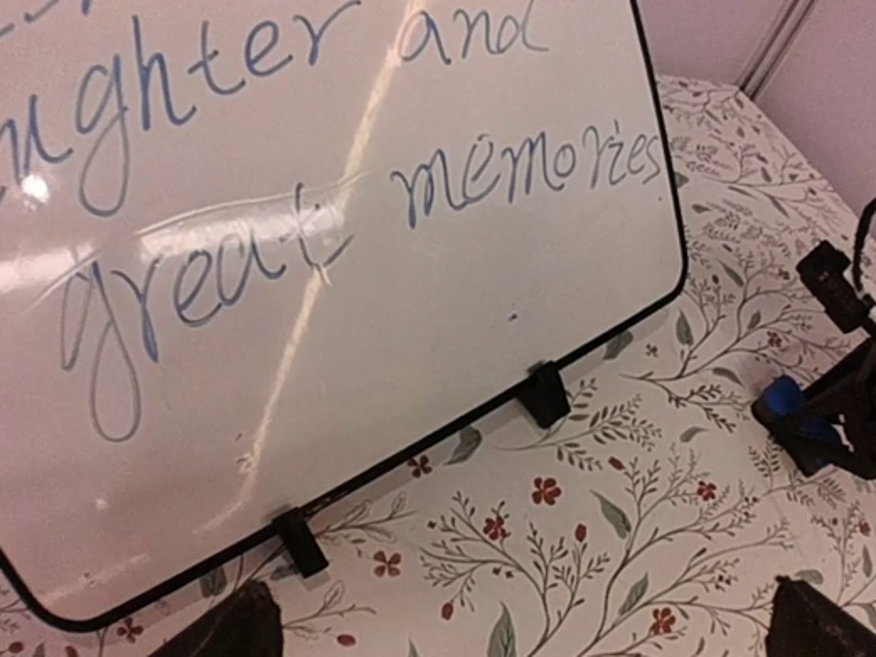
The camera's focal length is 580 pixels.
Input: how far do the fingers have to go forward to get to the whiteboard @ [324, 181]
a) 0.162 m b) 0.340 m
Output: a
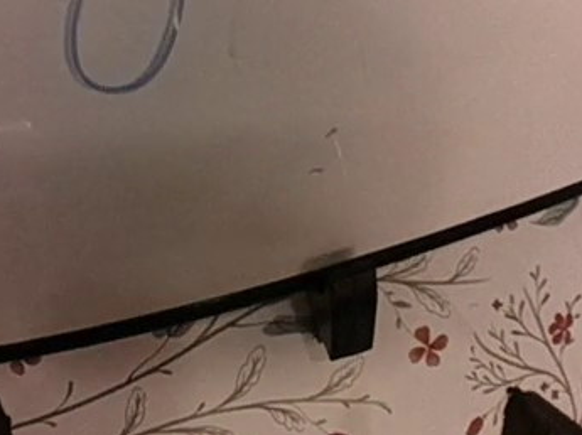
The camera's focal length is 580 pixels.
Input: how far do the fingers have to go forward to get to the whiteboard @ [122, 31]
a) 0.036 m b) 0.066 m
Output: a
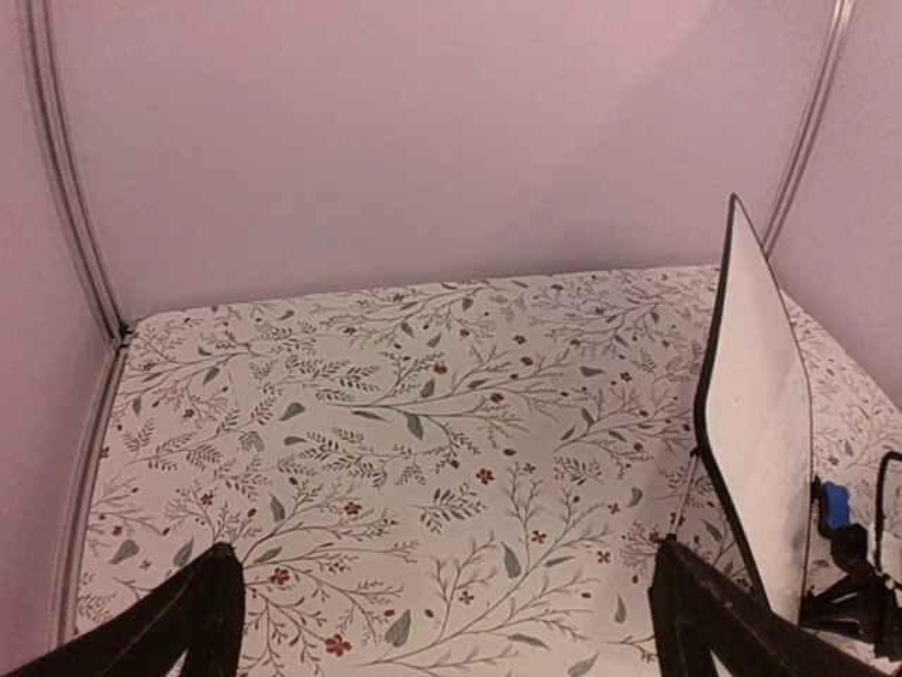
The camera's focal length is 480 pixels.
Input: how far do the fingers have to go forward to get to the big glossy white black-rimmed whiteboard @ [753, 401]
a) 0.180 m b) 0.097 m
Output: a
